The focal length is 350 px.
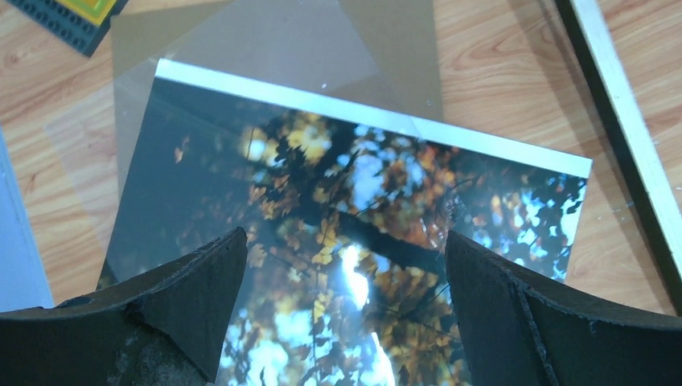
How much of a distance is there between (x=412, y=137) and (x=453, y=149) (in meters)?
0.04

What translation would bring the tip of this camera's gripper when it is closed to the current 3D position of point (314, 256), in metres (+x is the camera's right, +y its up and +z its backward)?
(-0.027, -0.034, -0.154)

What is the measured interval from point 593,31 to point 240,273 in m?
0.29

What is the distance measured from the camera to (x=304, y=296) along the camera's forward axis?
0.993 ft

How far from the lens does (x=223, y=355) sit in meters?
0.31

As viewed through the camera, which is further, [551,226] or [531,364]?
[551,226]

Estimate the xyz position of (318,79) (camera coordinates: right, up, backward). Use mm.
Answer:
(-26, 105, -311)

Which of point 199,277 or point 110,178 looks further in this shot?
point 110,178

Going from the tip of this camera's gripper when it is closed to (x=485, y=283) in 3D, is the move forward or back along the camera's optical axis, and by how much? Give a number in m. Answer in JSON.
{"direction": "back", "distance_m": 0.043}

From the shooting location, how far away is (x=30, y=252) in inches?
13.28

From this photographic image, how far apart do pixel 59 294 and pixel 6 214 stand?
10.1cm

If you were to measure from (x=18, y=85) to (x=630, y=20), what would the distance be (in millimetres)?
570

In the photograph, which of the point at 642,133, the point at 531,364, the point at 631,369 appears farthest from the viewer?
the point at 642,133

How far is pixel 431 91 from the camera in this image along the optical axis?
300mm

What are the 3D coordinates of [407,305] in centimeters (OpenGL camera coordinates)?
(5.0, -9.1, -29.2)

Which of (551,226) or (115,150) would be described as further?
(115,150)

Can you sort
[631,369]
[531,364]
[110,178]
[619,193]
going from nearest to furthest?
[631,369] < [531,364] < [619,193] < [110,178]

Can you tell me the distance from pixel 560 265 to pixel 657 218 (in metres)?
0.07

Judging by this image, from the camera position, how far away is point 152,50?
1.081ft

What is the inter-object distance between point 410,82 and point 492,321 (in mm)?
243

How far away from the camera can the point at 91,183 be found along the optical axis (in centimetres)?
33.1

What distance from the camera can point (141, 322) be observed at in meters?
0.07

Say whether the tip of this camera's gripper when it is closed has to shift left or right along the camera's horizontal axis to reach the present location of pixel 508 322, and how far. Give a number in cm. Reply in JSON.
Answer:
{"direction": "right", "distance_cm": 4.4}

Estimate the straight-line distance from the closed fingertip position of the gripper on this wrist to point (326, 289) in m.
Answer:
0.16

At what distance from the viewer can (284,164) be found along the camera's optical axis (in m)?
0.31

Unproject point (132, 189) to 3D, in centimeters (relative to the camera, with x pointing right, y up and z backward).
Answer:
(-20.2, 0.7, -32.4)

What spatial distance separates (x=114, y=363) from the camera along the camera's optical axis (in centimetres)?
6.4
